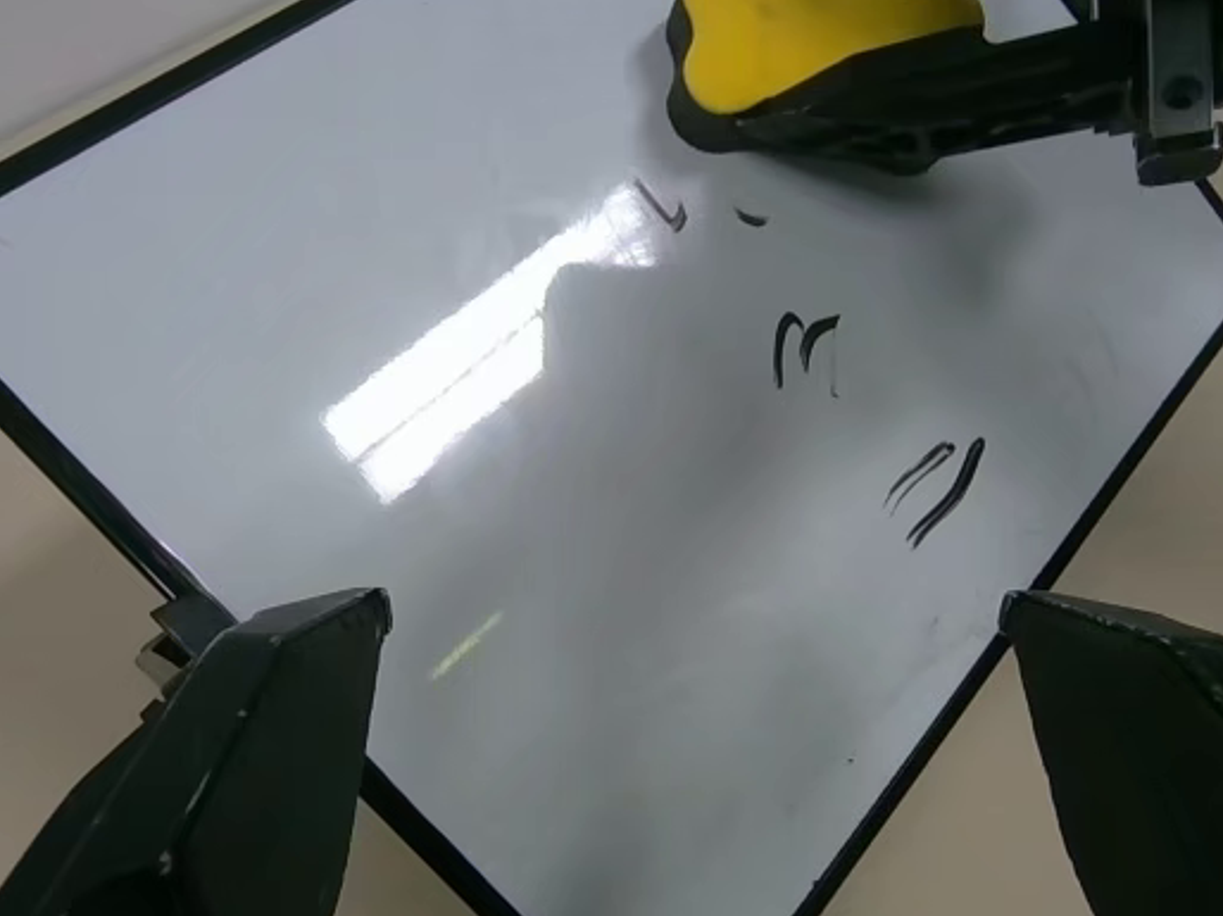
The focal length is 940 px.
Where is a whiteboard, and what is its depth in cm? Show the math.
Pixel: (403, 312)
Edges: (190, 93), (989, 661)
Span in the image = sqrt((989 - 190)^2 + (661 - 93)^2) = 980 px
Real span ≈ 18.4 cm
Distance from the camera = focal length * real span / span in the image = 940 * 18.4 / 980 = 17.6 cm
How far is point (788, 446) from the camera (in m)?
0.190
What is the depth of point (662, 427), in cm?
18.0
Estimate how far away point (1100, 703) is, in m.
0.086
